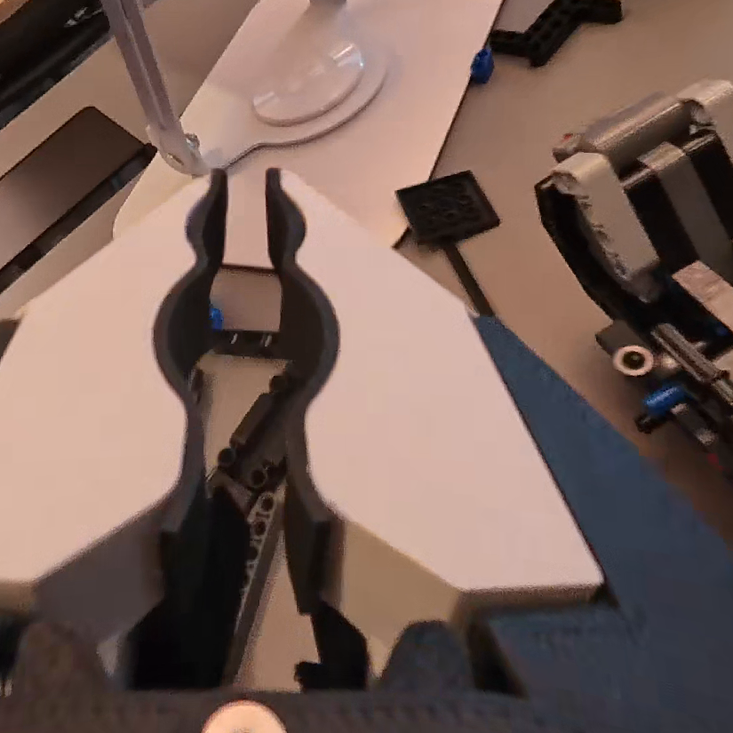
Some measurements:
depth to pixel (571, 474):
0.081 meters
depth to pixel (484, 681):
0.068 meters
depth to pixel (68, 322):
0.089 meters
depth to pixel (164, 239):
0.106 meters
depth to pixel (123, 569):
0.068 meters
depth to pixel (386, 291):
0.101 meters
